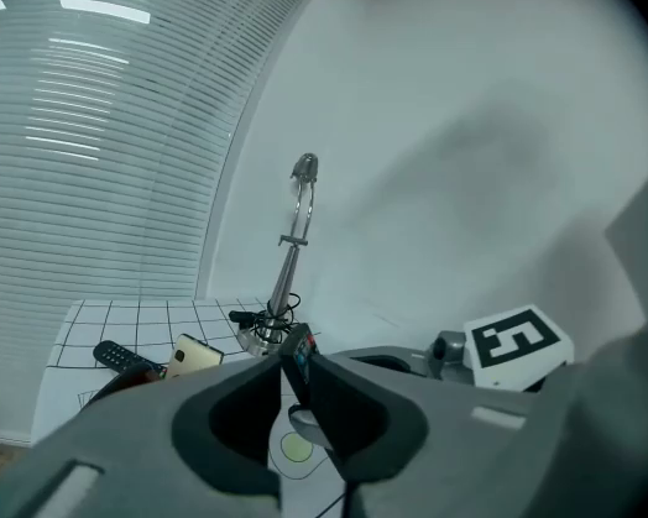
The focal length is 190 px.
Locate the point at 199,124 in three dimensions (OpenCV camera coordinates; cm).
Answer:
(-29.4, -34.2, 34.5)

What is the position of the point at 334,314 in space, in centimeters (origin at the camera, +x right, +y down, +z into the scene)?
(3.2, 16.0, 52.5)

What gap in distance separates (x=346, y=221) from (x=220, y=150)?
15.54 inches

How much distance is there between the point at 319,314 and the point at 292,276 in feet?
0.72

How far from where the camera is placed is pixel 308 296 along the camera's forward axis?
595mm

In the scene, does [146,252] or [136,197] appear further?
[146,252]

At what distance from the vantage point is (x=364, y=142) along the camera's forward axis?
1.703 ft

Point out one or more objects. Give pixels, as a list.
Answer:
- held remote (296,354)

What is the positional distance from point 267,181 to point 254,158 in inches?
2.87

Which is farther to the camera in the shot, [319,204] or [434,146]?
[319,204]

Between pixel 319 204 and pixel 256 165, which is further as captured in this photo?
pixel 319 204

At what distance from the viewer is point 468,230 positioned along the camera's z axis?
34.2cm

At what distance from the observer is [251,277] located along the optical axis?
0.56 meters

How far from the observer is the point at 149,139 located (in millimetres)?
274

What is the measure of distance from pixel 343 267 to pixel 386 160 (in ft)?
1.04

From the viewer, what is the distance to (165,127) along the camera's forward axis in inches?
11.49

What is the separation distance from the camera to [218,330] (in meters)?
0.37

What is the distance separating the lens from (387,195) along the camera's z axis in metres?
0.47
